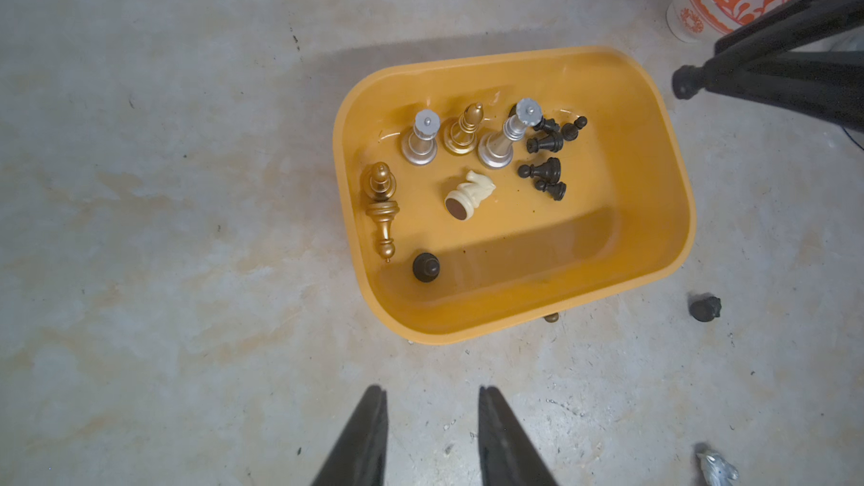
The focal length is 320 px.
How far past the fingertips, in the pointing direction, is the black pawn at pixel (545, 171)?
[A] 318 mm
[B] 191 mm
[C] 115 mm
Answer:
B
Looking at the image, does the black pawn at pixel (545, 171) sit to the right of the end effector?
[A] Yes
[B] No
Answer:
A
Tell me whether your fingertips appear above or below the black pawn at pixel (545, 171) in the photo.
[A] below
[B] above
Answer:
A
